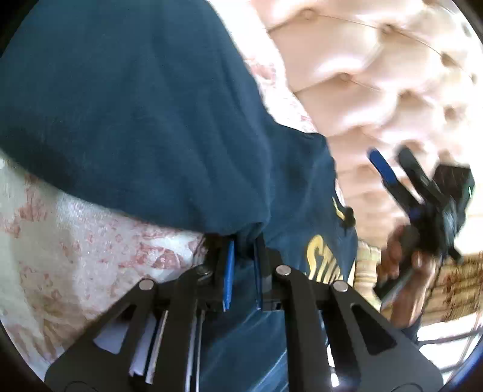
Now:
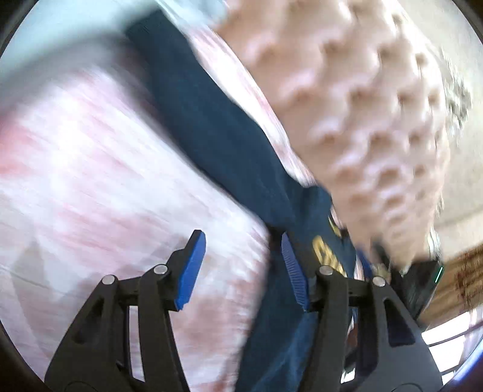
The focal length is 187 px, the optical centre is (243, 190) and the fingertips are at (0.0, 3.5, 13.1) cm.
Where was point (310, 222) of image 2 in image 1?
[307, 206]
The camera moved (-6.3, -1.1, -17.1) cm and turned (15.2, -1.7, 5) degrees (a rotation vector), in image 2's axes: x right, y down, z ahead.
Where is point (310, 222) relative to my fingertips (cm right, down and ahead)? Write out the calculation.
Same point in image 1: (307, 206)
Lens distortion: too large to triangulate
Estimated depth ≈ 30.3 cm
Right of the camera ≈ 11.6 cm
Down from the camera ≈ 5.6 cm
Offset = (right, down, depth) − fingertips = (11.6, 5.6, 30.3) − (0.0, 3.5, 13.1) = (11.6, 2.1, 17.2) cm
If I closed now, would that point be between the fingertips? no
